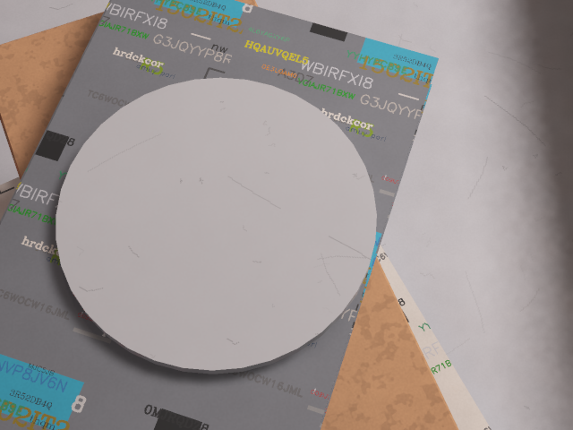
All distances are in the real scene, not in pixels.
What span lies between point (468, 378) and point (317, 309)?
0.151 metres

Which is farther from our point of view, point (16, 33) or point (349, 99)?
point (16, 33)

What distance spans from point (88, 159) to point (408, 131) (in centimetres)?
10.6

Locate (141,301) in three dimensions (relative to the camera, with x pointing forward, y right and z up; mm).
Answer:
(314, -44, -26)

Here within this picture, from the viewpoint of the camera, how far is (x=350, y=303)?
31.8 centimetres

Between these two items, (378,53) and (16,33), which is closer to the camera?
(378,53)

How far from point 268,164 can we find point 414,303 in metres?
0.133

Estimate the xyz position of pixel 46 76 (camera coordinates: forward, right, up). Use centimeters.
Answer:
(37.2, -8.7, 5.0)

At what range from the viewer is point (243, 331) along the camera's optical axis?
310 millimetres

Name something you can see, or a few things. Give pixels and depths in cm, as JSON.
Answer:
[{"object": "coaster", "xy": [216, 225], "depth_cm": 32.4}]

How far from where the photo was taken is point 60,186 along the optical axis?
33.4 cm

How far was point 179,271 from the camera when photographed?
0.318 m

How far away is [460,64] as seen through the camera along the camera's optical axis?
506 mm

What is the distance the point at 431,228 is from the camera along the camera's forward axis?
47.0cm

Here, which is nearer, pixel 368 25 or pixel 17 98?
pixel 17 98

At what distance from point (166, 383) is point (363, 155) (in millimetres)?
99

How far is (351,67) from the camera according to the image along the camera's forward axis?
0.354 m

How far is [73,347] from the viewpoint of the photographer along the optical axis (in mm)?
312
